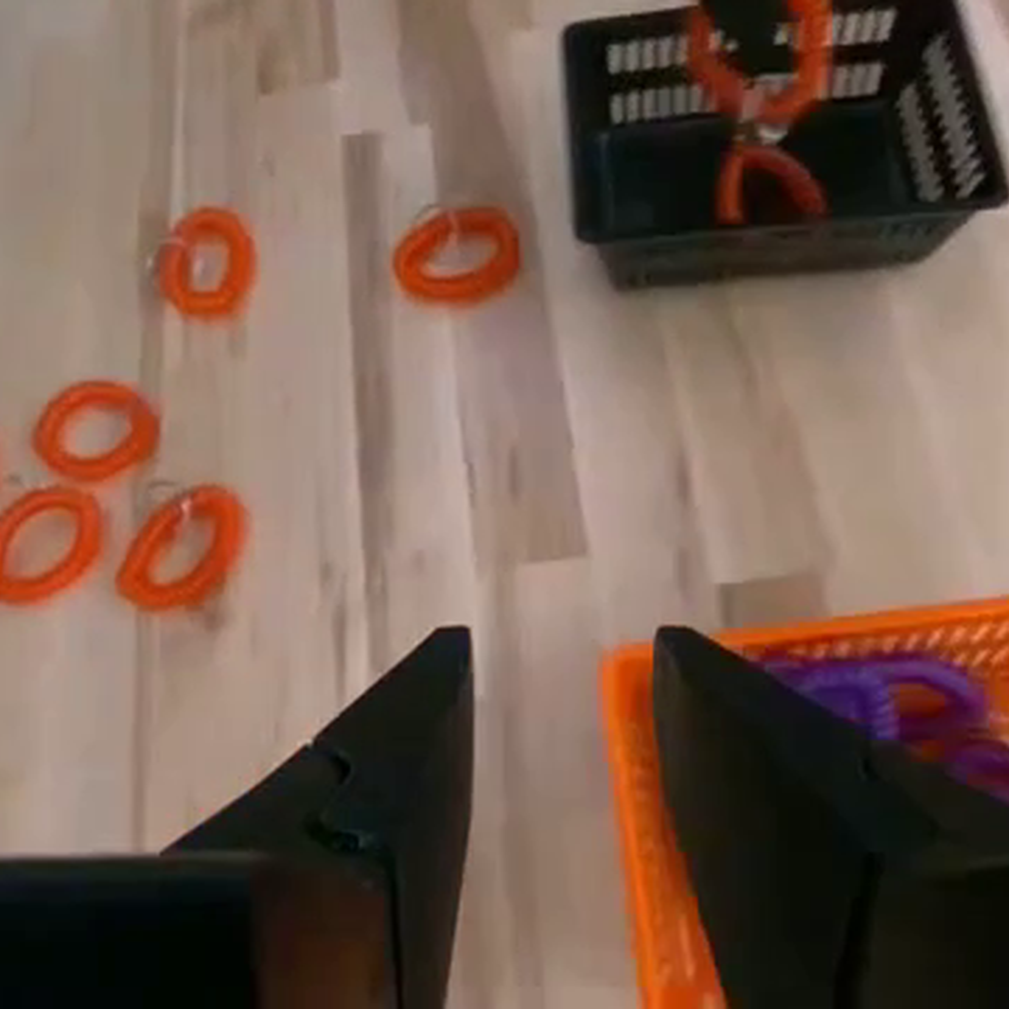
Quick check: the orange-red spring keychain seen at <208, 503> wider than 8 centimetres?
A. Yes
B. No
B
